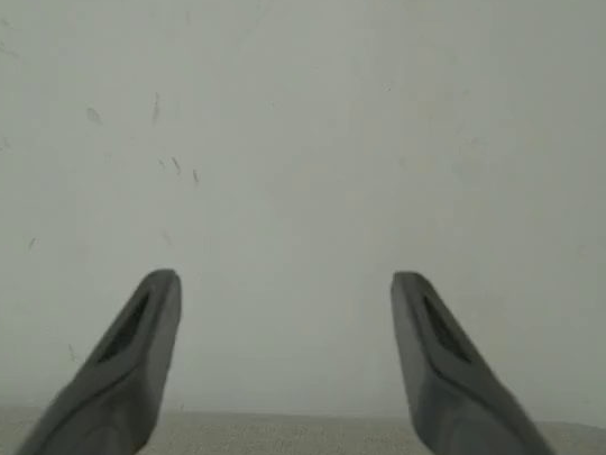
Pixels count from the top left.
### Estimate, in the real 3D scene, the distance from the spot at pixel 400,99 to the spot at pixel 347,428.
(A) 590 millimeters
(B) 283 millimeters
B

### depth from camera for the spot at pixel 319,62
(A) 226 millimeters
(B) 480 millimeters
B

### What depth would a depth sensor at the camera report for the spot at pixel 368,182?
(A) 257 millimeters
(B) 508 millimeters
B

